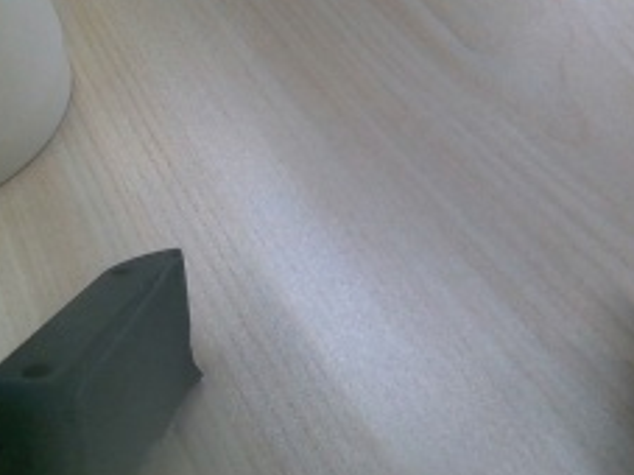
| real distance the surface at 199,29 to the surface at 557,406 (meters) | 0.11 |
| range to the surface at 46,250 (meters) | 0.12 |
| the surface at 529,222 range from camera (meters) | 0.11 |
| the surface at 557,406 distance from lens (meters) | 0.10 |
